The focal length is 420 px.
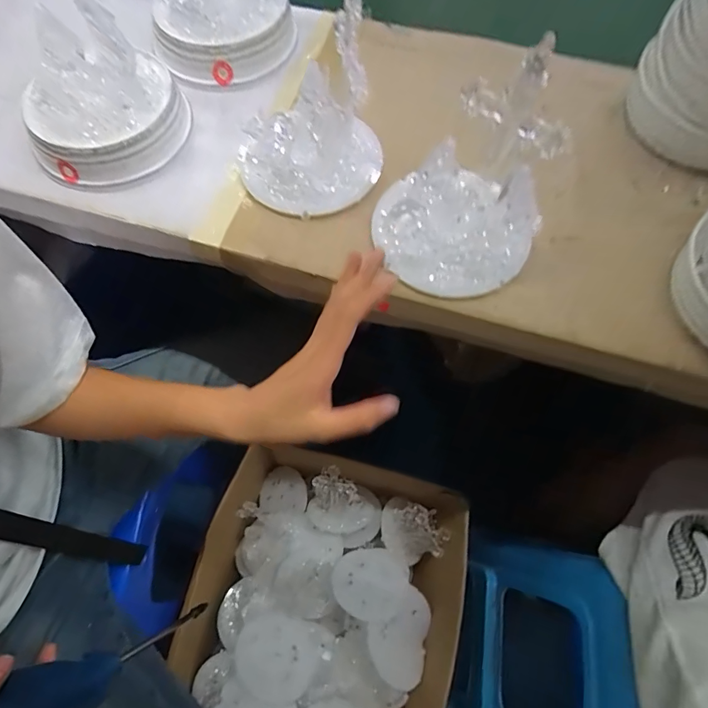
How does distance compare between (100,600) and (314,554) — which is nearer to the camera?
(100,600)

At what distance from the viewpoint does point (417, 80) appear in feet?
1.706

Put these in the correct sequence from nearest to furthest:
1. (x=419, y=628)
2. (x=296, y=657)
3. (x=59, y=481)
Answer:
(x=59, y=481)
(x=296, y=657)
(x=419, y=628)

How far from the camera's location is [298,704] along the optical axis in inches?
23.85

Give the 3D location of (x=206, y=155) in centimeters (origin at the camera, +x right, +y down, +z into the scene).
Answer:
(-15.9, -20.4, 44.6)

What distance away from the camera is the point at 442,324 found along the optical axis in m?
0.368

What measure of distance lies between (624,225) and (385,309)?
0.715 ft

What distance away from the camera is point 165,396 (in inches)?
12.68

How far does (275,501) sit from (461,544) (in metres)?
0.376

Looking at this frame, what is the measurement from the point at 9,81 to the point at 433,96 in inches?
19.83

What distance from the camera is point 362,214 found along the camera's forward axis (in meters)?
0.386

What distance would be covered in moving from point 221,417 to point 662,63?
1.557 ft

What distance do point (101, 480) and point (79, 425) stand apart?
15.8cm

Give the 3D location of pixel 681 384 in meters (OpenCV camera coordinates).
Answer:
(0.243, 0.027, 0.349)

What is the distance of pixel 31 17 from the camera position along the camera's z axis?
49.9 centimetres

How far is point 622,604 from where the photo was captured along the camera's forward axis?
1.703ft

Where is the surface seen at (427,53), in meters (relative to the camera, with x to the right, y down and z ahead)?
(0.070, -0.312, 0.491)

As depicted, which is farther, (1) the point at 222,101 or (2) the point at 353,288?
(1) the point at 222,101

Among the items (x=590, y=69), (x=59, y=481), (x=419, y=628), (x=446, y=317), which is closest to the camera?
(x=446, y=317)

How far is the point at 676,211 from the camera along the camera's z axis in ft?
1.351

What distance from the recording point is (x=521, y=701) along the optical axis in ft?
2.578

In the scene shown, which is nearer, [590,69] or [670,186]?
[670,186]

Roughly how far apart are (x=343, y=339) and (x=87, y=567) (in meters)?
0.419
